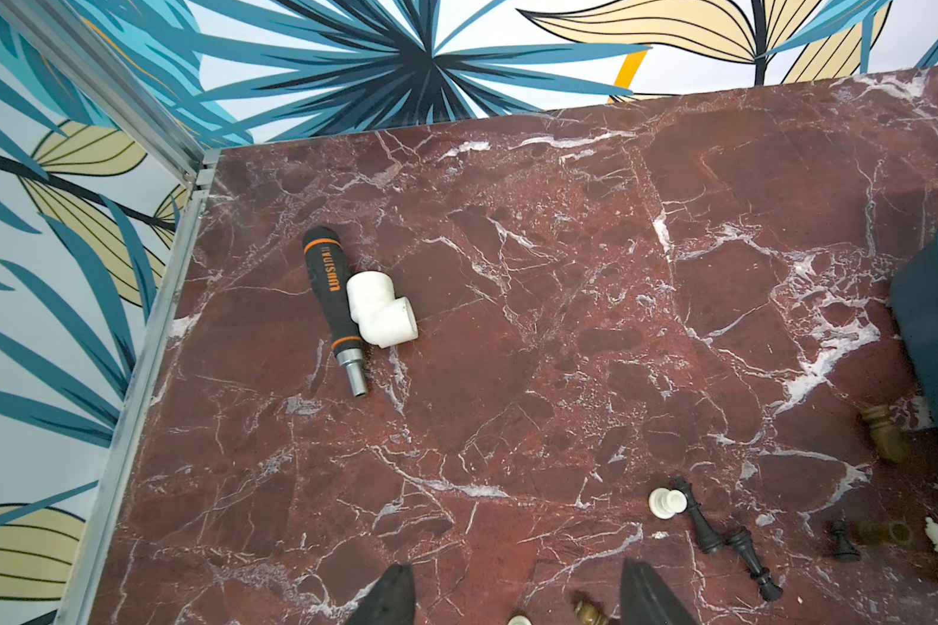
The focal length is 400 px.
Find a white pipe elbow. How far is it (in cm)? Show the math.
Location: (384, 316)
Endpoints: (369, 271), (391, 345)
Span in the image = √((391 - 369)² + (345 - 271)²) = 77 px
True span ≈ 6.2 cm
Depth = focal length × true span / span in the image = 400 × 6.2 / 77 = 32.2 cm
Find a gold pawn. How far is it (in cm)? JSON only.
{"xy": [594, 620], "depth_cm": 25.8}
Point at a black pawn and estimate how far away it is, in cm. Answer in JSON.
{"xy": [740, 543], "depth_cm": 26.4}
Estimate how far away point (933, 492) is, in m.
0.278
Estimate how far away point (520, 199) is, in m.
0.395
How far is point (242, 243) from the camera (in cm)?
40.3
